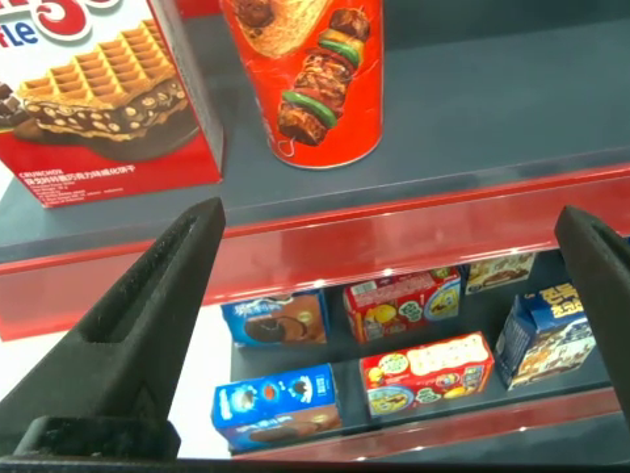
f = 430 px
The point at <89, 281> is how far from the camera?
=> 223 millimeters.
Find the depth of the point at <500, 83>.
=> 260 millimeters.
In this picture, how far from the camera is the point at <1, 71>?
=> 184 millimeters.
